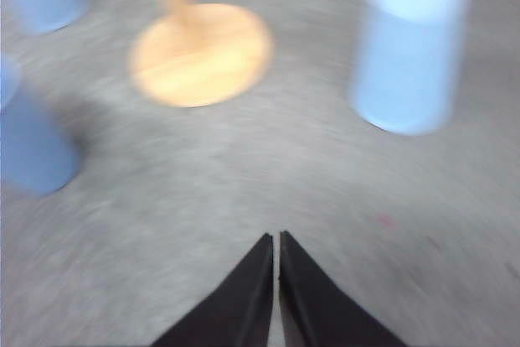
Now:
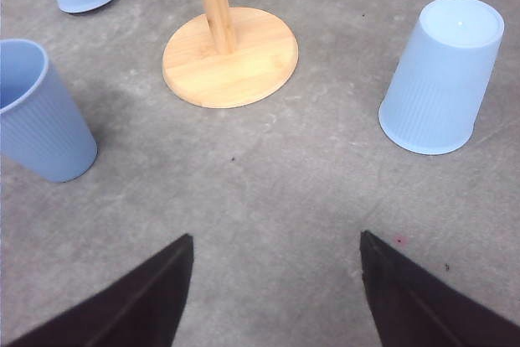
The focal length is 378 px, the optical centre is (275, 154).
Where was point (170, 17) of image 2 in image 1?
[137, 21]
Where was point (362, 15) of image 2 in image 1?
[331, 0]
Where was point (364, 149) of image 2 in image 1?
[342, 133]
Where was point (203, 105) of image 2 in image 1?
[179, 105]
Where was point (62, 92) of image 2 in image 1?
[34, 106]
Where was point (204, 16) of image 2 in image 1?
[171, 16]
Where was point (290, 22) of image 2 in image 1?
[259, 14]
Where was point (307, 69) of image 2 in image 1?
[280, 60]
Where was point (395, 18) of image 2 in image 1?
[362, 0]
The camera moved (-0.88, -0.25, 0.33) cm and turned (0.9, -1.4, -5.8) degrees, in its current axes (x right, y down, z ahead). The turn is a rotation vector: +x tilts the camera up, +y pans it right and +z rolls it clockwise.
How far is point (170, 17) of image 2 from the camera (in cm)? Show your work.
In image 1: (137, 21)
Lens distortion: small
With the camera's turn undone = (137, 21) rotated by (-0.9, 1.4, 5.8) degrees = (162, 16)
Shift in x = 162 - 170 = -8 px, too small to triangulate
Depth ~ 47.6 cm
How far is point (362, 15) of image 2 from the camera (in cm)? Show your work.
In image 1: (331, 0)
Lens distortion: small
With the camera's turn undone = (331, 0) rotated by (-0.9, 1.4, 5.8) degrees = (355, 13)
Shift in x = 355 - 362 = -7 px, too small to triangulate
Depth ~ 44.7 cm
